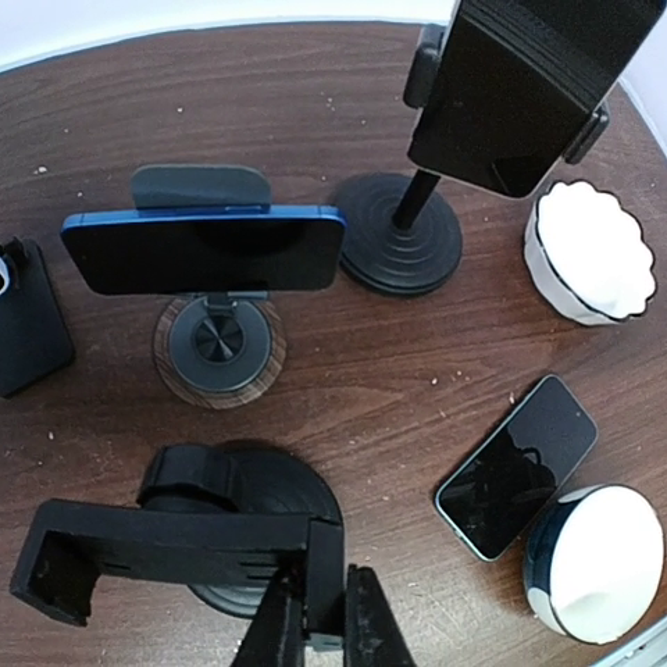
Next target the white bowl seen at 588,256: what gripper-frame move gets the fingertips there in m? right 0.251, then up 0.005, then forward 0.329
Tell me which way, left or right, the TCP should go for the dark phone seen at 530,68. right
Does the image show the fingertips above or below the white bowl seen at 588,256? below
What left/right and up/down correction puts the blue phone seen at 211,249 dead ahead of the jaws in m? left 0.058, then up 0.037
